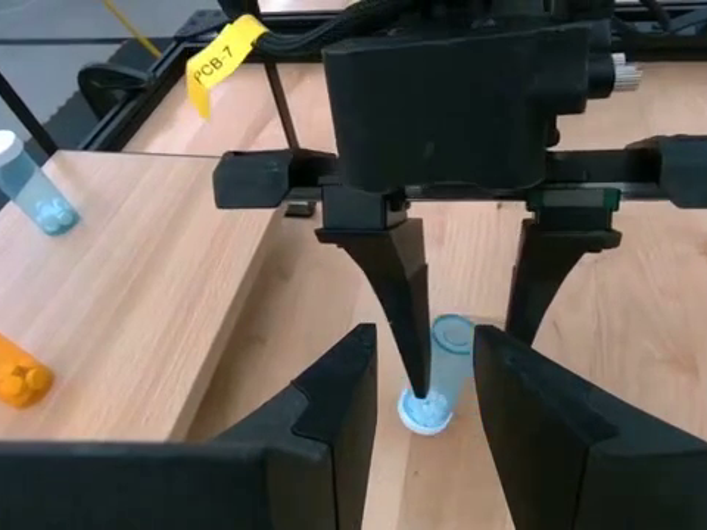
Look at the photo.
[INFO] the surface at (x=115, y=399) camera distance: 22.5 cm
[INFO] depth to the surface at (x=150, y=195): 31.7 cm
[INFO] the surface at (x=106, y=271) camera range: 28.0 cm
[INFO] the surface at (x=706, y=426)-to-shelf at (x=97, y=252) depth gap: 7.7 cm
[INFO] the surface at (x=576, y=439) camera depth: 5.9 cm
[INFO] measured depth of the surface at (x=145, y=433): 21.2 cm
